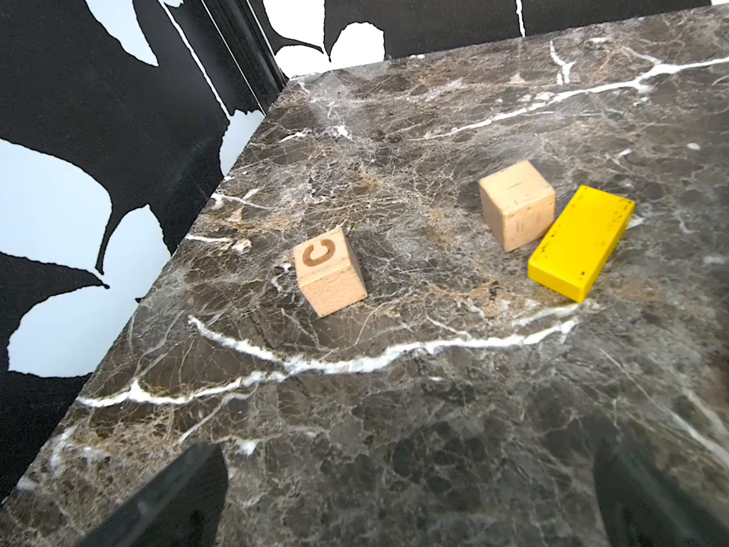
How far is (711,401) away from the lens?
0.14 metres

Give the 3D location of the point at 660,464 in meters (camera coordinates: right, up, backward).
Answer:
(0.107, -0.064, -0.132)

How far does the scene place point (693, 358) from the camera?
145mm

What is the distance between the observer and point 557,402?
155 millimetres

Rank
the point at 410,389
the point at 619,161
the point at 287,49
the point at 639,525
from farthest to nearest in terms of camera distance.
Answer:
the point at 287,49 > the point at 619,161 > the point at 410,389 > the point at 639,525

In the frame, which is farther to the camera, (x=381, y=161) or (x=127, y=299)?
(x=127, y=299)

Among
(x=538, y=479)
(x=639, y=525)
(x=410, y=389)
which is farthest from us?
(x=410, y=389)

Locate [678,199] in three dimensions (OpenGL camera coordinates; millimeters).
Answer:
(169, 37, -185)

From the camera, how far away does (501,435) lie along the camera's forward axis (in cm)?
15.7

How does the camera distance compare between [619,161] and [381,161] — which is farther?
[381,161]

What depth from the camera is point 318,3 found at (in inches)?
15.29

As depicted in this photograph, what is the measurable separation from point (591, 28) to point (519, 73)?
8.5cm

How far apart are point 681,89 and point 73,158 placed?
0.43m

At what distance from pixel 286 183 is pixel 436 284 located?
0.16 meters

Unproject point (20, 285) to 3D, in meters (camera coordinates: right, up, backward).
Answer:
(-0.218, -0.005, -0.274)

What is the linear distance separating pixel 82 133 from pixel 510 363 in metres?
0.33

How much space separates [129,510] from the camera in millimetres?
77

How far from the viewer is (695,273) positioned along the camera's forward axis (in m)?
0.16

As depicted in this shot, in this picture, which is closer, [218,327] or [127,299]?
[218,327]

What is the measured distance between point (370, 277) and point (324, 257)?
1.31 inches

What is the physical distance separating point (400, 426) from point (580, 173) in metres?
0.17

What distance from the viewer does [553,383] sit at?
16.0 centimetres

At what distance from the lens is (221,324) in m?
0.25
